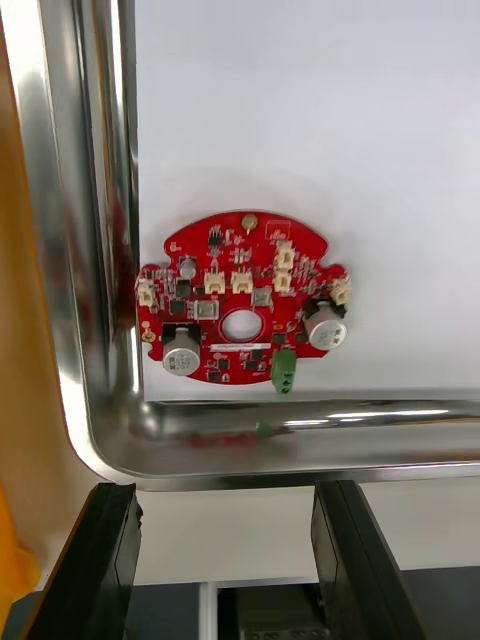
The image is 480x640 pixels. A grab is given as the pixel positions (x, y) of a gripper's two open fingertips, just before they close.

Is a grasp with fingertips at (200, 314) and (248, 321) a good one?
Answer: No

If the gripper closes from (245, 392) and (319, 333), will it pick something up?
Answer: No

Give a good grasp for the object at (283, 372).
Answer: [[250, 358], [309, 370]]

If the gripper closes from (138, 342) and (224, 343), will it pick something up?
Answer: Yes

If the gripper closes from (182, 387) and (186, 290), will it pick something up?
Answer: Yes

